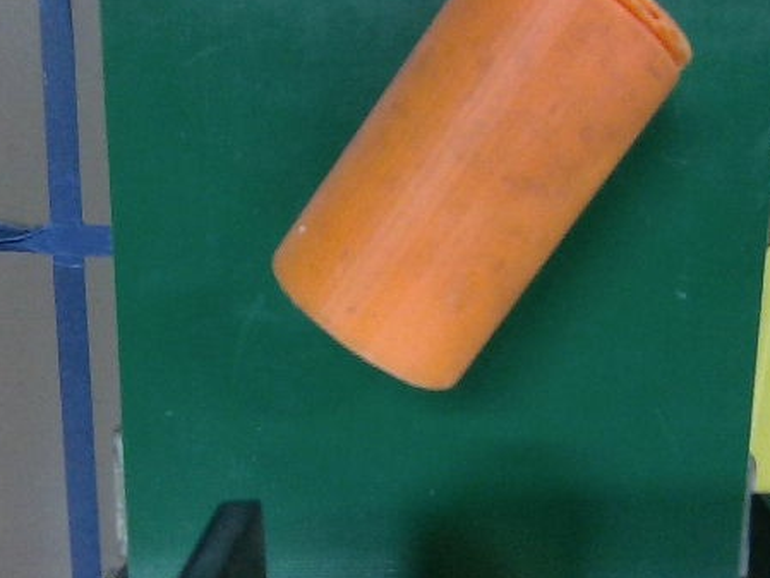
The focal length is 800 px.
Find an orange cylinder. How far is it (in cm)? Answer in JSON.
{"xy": [547, 60], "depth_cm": 13.3}
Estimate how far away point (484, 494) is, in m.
0.191
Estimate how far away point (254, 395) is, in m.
0.186
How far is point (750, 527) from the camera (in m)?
0.145
